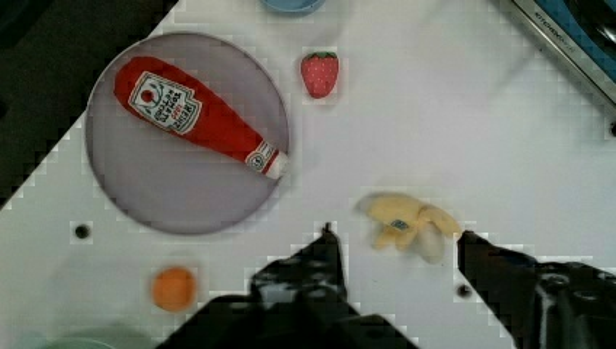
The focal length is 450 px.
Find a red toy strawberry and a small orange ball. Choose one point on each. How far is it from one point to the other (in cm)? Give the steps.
Red toy strawberry: at (320, 73), depth ~ 55.2 cm
Small orange ball: at (175, 288), depth ~ 55.7 cm
Difference in the image plane ~ 32.2 cm
Depth difference = 55.7 - 55.2 = 0.5 cm
Total distance = sqrt(difference in the image plane**2 + depth difference**2) = sqrt(32.2**2 + 0.5**2) = 32.2 cm
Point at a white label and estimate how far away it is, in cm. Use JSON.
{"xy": [176, 108], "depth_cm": 51.8}
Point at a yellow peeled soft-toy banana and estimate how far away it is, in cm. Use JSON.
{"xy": [407, 221], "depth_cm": 56.4}
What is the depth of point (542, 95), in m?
0.580
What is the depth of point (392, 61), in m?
0.579
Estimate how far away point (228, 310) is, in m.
0.101
